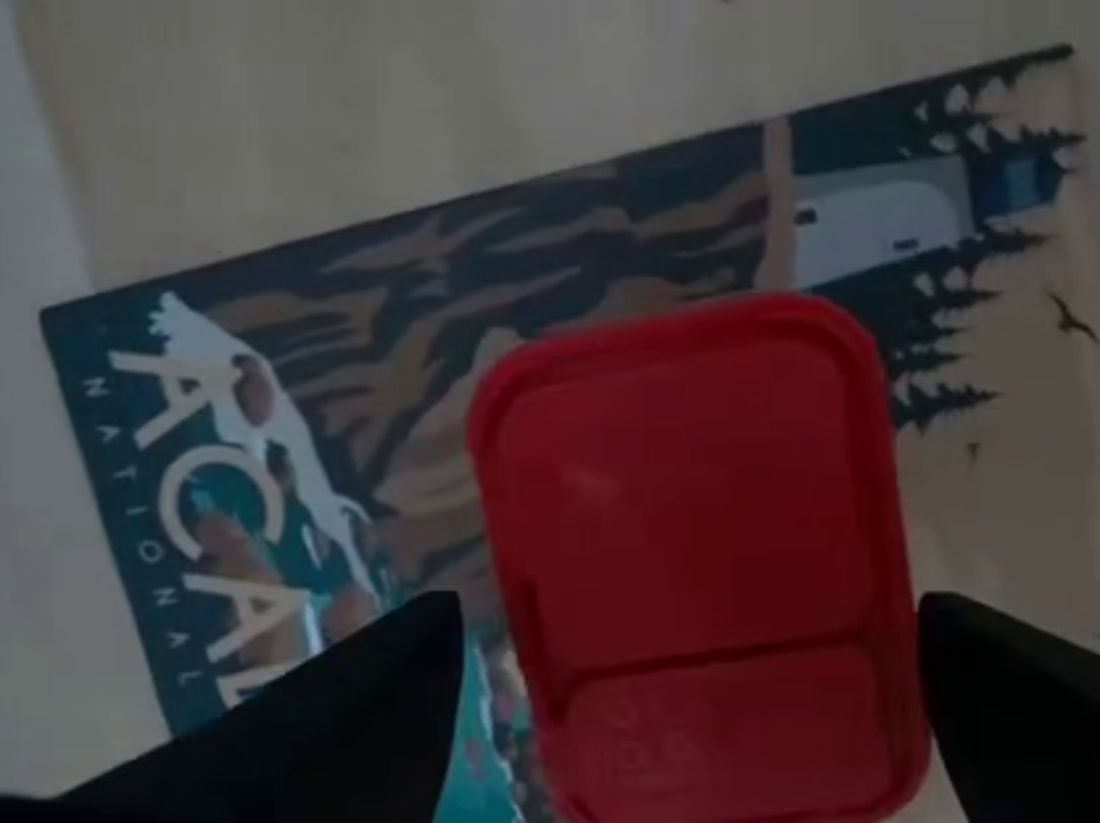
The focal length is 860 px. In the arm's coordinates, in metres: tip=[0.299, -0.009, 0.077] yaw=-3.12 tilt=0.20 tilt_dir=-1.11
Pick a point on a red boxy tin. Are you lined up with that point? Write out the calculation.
Red boxy tin: pixel (700, 560)
Going straight down, the gripper lands at: (692, 625)
Offset right in the image ≈ 0.001 m
Offset up in the image ≈ 0.011 m
Image right, in the arm's axes = (cos(yaw), sin(yaw)) = (cos(-3.12), sin(-3.12)) = (-1.000, -0.022)
Image up, in the arm's axes = (-sin(yaw), cos(yaw)) = (0.022, -1.000)
Move = offset right × image right + offset up × image up = 0.001 × (-1.000, -0.022) + 0.011 × (0.022, -1.000) = (-0.001, -0.011) m
Goal = tip + move = (0.299, -0.009) + (-0.001, -0.011) = (0.298, -0.020) m
Length of the move = √((-0.001)² + (-0.011)²) = 0.011 m
Lined up (within 0.02 m)? 0.011 < 0.02, so yes
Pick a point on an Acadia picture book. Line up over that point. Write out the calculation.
Acadia picture book: pixel (259, 502)
Going straight down, the gripper lands at: (692, 625)
Offset right in the image ≈ -0.095 m
Offset up in the image ≈ -0.001 m
Image right, in the arm's axes = (cos(yaw), sin(yaw)) = (cos(-3.12), sin(-3.12)) = (-1.000, -0.022)
Image up, in the arm's axes = (-sin(yaw), cos(yaw)) = (0.022, -1.000)
Move = offset right × image right + offset up × image up = -0.095 × (-1.000, -0.022) + (-0.001) × (0.022, -1.000) = (0.095, 0.003) m
Goal = tip + move = (0.299, -0.009) + (0.095, 0.003) = (0.394, -0.006) m
Length of the move = √(0.095² + 0.003²) = 0.095 m
Lined up to begin with (within 0.02 m)? 0.095 ≥ 0.02, so no
